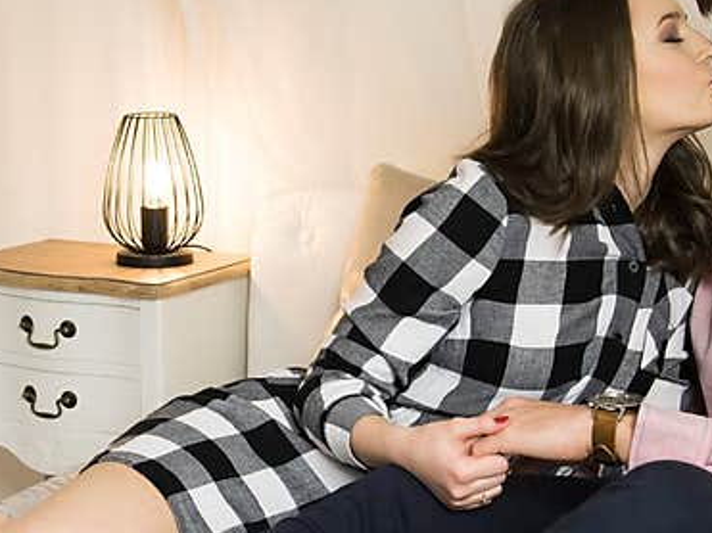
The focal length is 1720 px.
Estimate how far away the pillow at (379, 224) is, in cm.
222.7
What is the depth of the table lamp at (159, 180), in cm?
253.1
